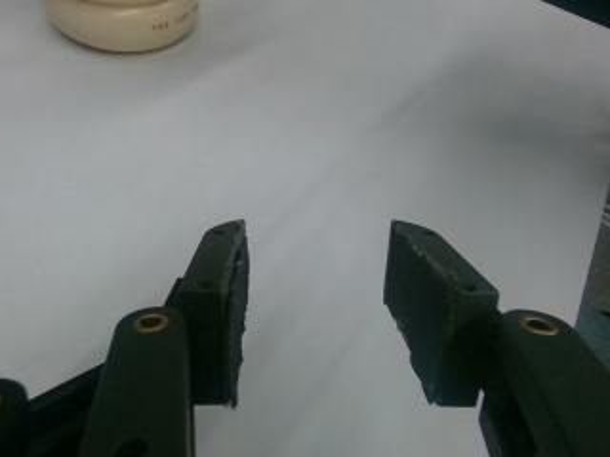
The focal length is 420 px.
Distance of the point at [603, 298] from the lens?
a: 0.50 m
b: 0.97 m
b

In this picture, how far from the camera is the point at [380, 168]?
a: 0.43 m
b: 0.26 m
b

What's the length of the vector from the point at [603, 298] to the point at [42, 120]?
a: 1.13 m
b: 0.76 m
a

The point at [132, 307] is less than 0.4 m from camera, true?
a: Yes
b: No
a

